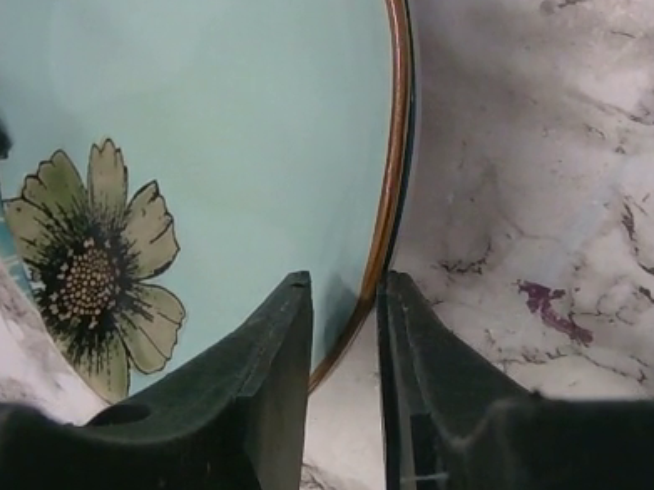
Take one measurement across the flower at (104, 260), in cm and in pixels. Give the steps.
Real span ≈ 8.5 cm
Edges: (64, 150), (146, 373)
Span in the image = √((146 - 64)² + (373 - 150)²) = 238 px
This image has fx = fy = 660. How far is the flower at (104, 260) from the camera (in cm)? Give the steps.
Depth = focal length · real span / span in the image = 660 · 8.5 / 238 = 23.6 cm
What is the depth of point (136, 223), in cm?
21.7
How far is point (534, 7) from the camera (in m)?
0.19
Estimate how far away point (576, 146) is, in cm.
18.7
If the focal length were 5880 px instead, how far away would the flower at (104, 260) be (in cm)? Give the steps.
Depth = focal length · real span / span in the image = 5880 · 8.5 / 238 = 210.0 cm
